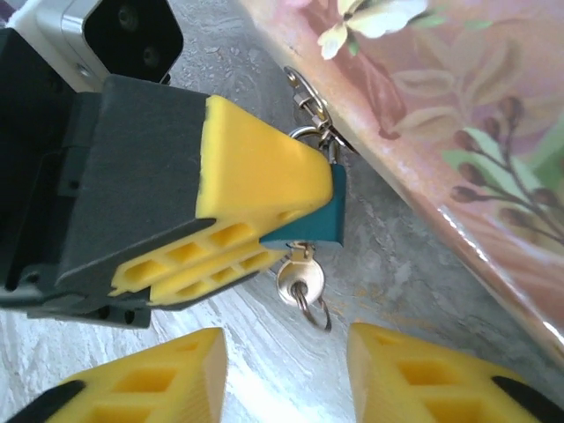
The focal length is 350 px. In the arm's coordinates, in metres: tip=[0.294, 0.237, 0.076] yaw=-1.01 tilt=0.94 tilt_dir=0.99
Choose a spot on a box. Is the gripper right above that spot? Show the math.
Box: at (441, 115)
Spot straight below the gripper: (359, 343)
Error right in the image ~ 0.049 m
Error up in the image ~ 0.048 m
Image right, in the arm's axes = (cos(yaw), sin(yaw)) = (cos(-1.01), sin(-1.01)) = (0.532, -0.847)
Image up, in the arm's axes = (-sin(yaw), cos(yaw)) = (0.847, 0.532)
Move = error right * image right + error up * image up = 0.049 * (0.532, -0.847) + 0.048 * (0.847, 0.532) = (0.067, -0.016) m
New position = tip + move = (0.294, 0.237) + (0.067, -0.016) = (0.361, 0.221) m
Distance to move = sqrt(0.067**2 + (-0.016)**2) = 0.069 m
Lined up (within 0.02 m)? 0.069 >= 0.02, so no
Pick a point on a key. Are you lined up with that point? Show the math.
Key: at (300, 280)
Spot straight below the gripper: (359, 343)
Error right in the image ~ 0.003 m
Error up in the image ~ 0.017 m
Image right, in the arm's axes = (cos(yaw), sin(yaw)) = (cos(-1.01), sin(-1.01)) = (0.532, -0.847)
Image up, in the arm's axes = (-sin(yaw), cos(yaw)) = (0.847, 0.532)
Move = error right * image right + error up * image up = 0.003 * (0.532, -0.847) + 0.017 * (0.847, 0.532) = (0.016, 0.007) m
New position = tip + move = (0.294, 0.237) + (0.016, 0.007) = (0.310, 0.244) m
Distance to move = sqrt(0.016**2 + 0.007**2) = 0.017 m
Lined up (within 0.02 m)? 0.017 < 0.02, so yes
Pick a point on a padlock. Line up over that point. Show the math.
Padlock: at (310, 227)
Spot straight below the gripper: (359, 343)
Error right in the image ~ 0.011 m (measured parallel to the ground, though from here the point appears left of the landing spot)
Error up in the image ~ 0.030 m
Image right, in the arm's axes = (cos(yaw), sin(yaw)) = (cos(-1.01), sin(-1.01)) = (0.532, -0.847)
Image up, in the arm's axes = (-sin(yaw), cos(yaw)) = (0.847, 0.532)
Move = error right * image right + error up * image up = 0.011 * (0.532, -0.847) + 0.030 * (0.847, 0.532) = (0.031, 0.007) m
New position = tip + move = (0.294, 0.237) + (0.031, 0.007) = (0.325, 0.244) m
Distance to move = sqrt(0.031**2 + 0.007**2) = 0.032 m
Lined up before moving (within 0.02 m)? 0.032 >= 0.02, so no
